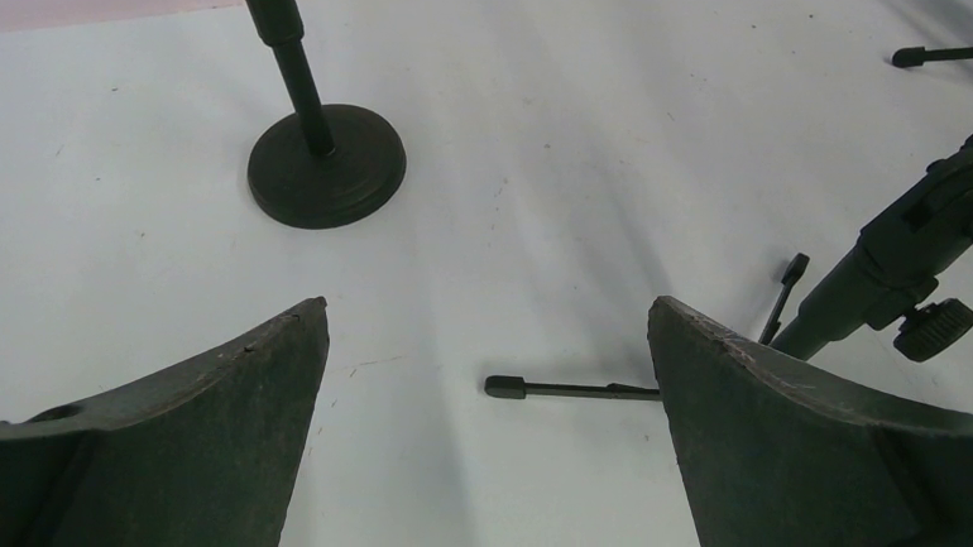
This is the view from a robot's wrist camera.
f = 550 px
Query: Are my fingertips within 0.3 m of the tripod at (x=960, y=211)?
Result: Yes
